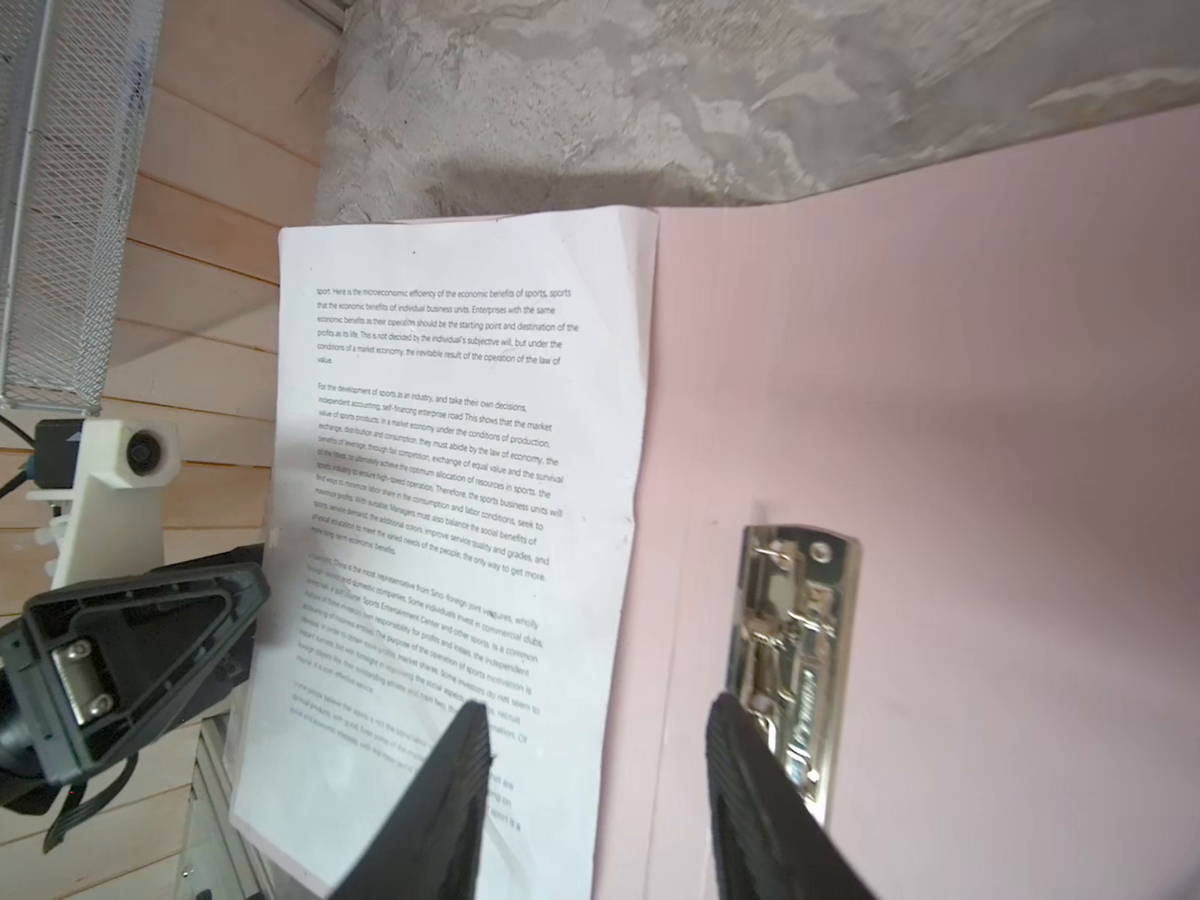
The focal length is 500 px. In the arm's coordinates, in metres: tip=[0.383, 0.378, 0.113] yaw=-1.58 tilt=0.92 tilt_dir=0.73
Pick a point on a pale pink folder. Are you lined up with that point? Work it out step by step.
Pale pink folder: at (1000, 364)
Where the gripper would land if it went straight down: (772, 642)
Error right in the picture ≈ 0.066 m
Error up in the picture ≈ 0.075 m
Picture right, in the arm's axes = (cos(yaw), sin(yaw)) = (cos(-1.58), sin(-1.58)) = (-0.009, -1.000)
Picture up, in the arm's axes = (-sin(yaw), cos(yaw)) = (1.000, -0.009)
Move = error right · picture right + error up · picture up = 0.066 · (-0.009, -1.000) + 0.075 · (1.000, -0.009) = (0.074, -0.067) m
Target = tip + move = (0.383, 0.378) + (0.074, -0.067) = (0.457, 0.311) m
Distance to move = √(0.074² + (-0.067)²) = 0.100 m
Lined up (within 0.02 m)? 0.100 ≥ 0.02, so no
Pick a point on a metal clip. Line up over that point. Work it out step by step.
Metal clip: at (799, 564)
Where the gripper would land if it went straight down: (772, 642)
Error right in the picture ≈ 0.011 m
Error up in the picture ≈ 0.024 m
Picture right, in the arm's axes = (cos(yaw), sin(yaw)) = (cos(-1.58), sin(-1.58)) = (-0.009, -1.000)
Picture up, in the arm's axes = (-sin(yaw), cos(yaw)) = (1.000, -0.009)
Move = error right · picture right + error up · picture up = 0.011 · (-0.009, -1.000) + 0.024 · (1.000, -0.009) = (0.024, -0.011) m
Target = tip + move = (0.383, 0.378) + (0.024, -0.011) = (0.407, 0.367) m
Distance to move = √(0.024² + (-0.011)²) = 0.026 m
Lined up before the move (within 0.02 m)? 0.026 ≥ 0.02, so no
